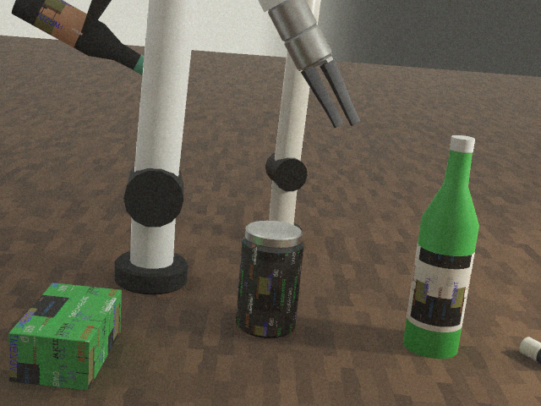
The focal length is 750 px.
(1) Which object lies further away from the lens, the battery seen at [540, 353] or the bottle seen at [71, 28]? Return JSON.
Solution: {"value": "bottle"}
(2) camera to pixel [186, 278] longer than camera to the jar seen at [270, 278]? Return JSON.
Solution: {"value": true}
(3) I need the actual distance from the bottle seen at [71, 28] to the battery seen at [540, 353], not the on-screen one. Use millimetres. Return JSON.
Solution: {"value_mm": 863}
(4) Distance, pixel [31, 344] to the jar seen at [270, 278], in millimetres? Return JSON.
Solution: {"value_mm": 325}
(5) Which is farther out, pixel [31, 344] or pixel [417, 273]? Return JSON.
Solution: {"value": "pixel [417, 273]"}
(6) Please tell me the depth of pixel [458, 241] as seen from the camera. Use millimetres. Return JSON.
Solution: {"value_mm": 996}
